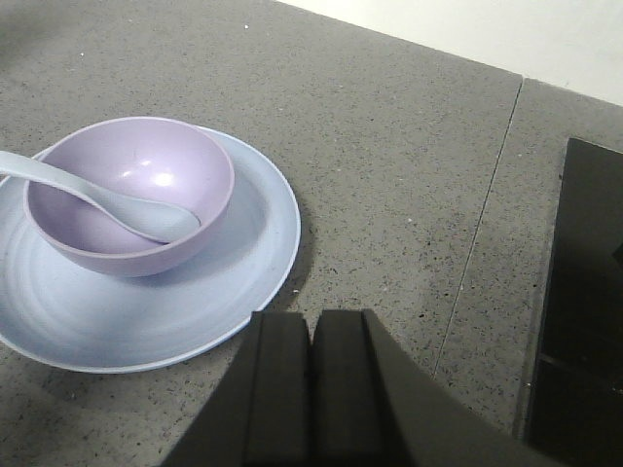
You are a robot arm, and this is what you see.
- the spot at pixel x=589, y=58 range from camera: 54.6 centimetres
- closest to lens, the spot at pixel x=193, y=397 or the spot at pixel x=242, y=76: the spot at pixel x=193, y=397
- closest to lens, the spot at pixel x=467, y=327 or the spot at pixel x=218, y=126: the spot at pixel x=467, y=327
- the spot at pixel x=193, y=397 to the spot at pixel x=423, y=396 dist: 24.9 centimetres
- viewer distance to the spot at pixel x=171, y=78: 51.3 centimetres
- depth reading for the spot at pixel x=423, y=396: 7.5 centimetres
